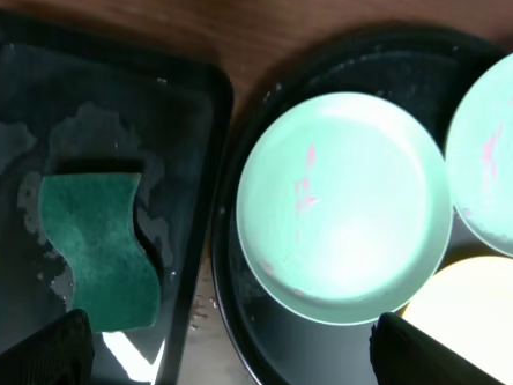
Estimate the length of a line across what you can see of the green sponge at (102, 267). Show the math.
Real size: about 11.2 cm
Endpoints: (86, 174), (113, 330)
Apparent size = sqrt((113 - 86)^2 + (330 - 174)^2) = 158 px
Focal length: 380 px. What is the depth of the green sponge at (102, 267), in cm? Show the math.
Depth = focal length * real size / apparent size = 380 * 11.2 / 158 = 26.9 cm
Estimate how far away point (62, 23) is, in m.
0.287
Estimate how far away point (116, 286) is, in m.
0.266
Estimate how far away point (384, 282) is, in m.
0.328
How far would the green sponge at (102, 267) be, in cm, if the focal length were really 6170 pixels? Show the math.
Depth = focal length * real size / apparent size = 6170 * 11.2 / 158 = 437.4 cm
